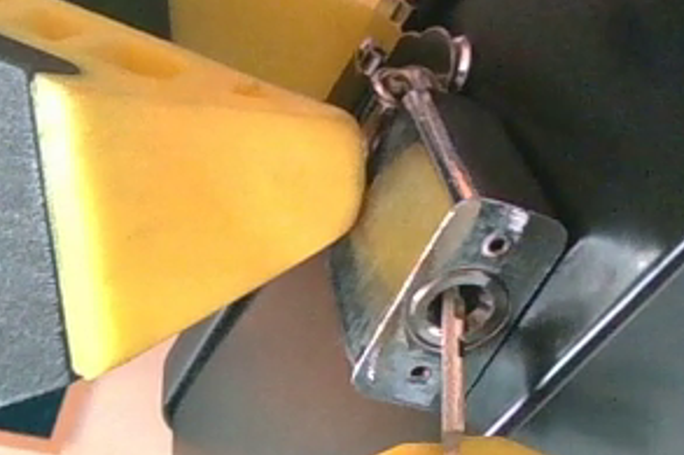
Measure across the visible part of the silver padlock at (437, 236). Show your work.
Real size ~ 2.7 cm
Opposite edges: (357, 221), (556, 260)
Apparent size = sqrt((556 - 357)**2 + (260 - 221)**2) = 203 px
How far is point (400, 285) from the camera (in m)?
0.112
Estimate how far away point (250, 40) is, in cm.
18.7
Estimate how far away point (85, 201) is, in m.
0.099
